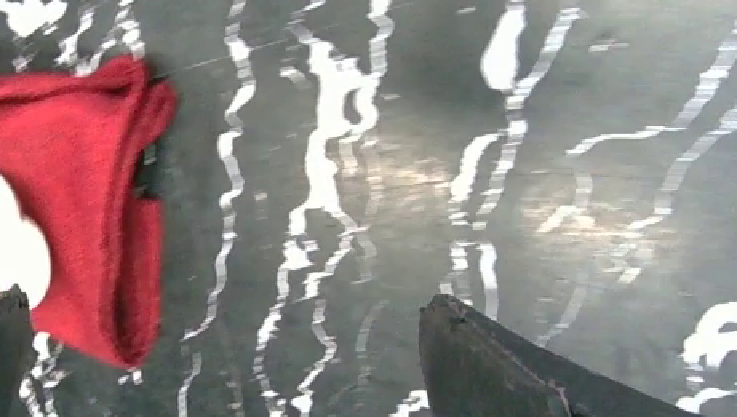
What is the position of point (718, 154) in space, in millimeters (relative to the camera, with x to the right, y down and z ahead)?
(111, -17, 243)

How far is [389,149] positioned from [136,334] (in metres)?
0.14

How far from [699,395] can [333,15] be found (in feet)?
0.63

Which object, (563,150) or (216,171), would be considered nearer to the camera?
(563,150)

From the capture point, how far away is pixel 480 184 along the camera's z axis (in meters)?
0.26

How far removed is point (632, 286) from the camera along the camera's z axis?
10.32 inches

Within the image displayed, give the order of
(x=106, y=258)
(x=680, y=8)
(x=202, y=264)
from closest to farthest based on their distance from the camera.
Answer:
(x=680, y=8), (x=106, y=258), (x=202, y=264)

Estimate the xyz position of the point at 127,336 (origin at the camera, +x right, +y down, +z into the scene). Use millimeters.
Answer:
(-105, 56, 289)

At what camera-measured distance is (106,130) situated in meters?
0.24

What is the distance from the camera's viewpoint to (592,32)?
0.23 m

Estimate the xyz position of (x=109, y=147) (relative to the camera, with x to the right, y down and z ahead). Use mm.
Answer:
(-94, -22, 240)

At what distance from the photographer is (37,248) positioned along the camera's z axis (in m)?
0.27

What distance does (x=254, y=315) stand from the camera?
29.1cm

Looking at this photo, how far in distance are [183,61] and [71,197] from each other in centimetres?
6.7

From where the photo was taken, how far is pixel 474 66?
0.800 ft

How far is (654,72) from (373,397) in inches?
6.37

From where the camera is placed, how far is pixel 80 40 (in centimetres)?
26.1

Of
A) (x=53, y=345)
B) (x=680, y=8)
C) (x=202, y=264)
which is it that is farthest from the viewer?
(x=53, y=345)

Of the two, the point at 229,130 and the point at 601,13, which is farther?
the point at 229,130

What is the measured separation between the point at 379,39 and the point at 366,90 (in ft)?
0.06

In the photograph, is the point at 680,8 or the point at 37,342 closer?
the point at 680,8

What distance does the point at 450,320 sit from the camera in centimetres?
13.1

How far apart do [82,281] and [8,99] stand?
0.08 meters
